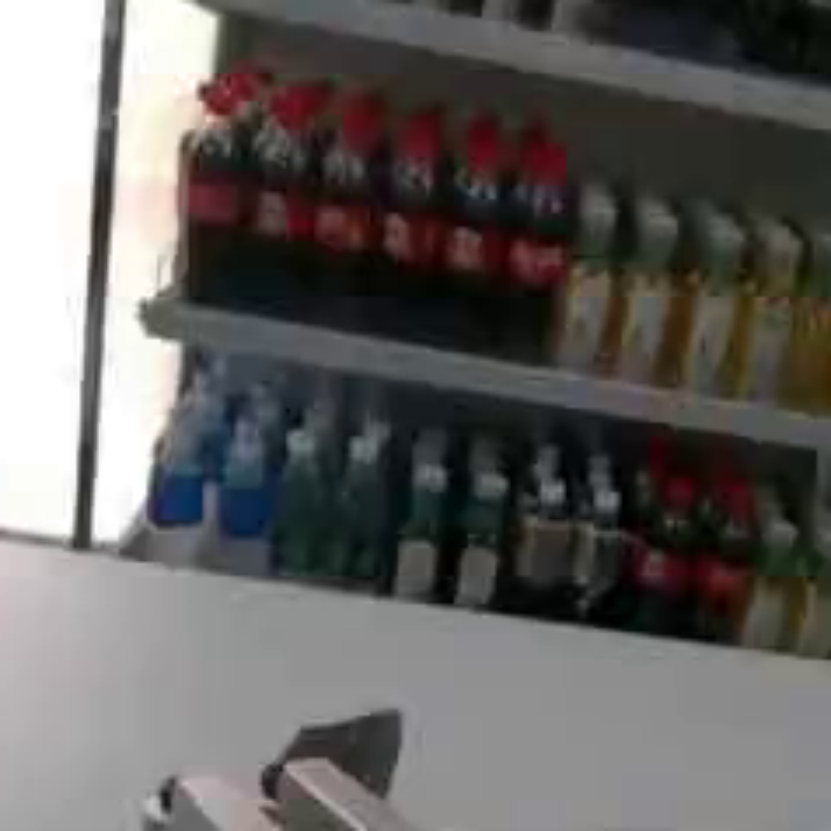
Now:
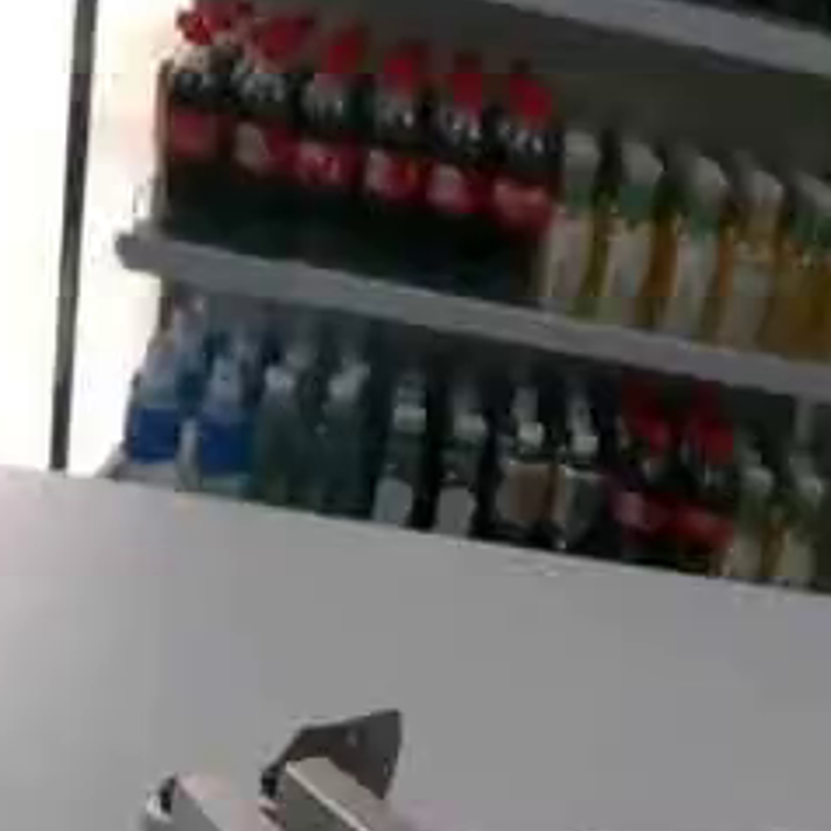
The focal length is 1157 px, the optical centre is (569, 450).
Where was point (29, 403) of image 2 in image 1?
[54, 470]
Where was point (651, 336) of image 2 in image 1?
[671, 392]
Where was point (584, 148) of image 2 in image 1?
[600, 207]
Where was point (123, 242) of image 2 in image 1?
[145, 309]
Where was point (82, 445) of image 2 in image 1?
[105, 510]
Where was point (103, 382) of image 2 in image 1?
[126, 449]
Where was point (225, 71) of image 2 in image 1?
[245, 139]
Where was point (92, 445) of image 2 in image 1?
[116, 510]
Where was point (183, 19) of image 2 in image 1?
[204, 89]
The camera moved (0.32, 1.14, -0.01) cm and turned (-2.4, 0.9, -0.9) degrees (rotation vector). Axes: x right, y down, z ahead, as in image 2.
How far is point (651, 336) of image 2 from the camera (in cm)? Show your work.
Match in image 1: (671, 392)
Lens distortion: small
With the camera's turn undone = (671, 392) rotated by (2.4, -0.9, 0.9) degrees = (654, 345)
Shift in y = 345 - 336 = 9 px, too small to triangulate
Estimated depth: about 132.8 cm
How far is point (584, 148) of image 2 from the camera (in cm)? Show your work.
Match in image 1: (600, 207)
Lens distortion: small
With the camera's turn undone = (600, 207) rotated by (2.4, -0.9, 0.9) degrees = (586, 156)
Shift in y = 156 - 148 = 8 px, too small to triangulate
Estimated depth: about 129.9 cm
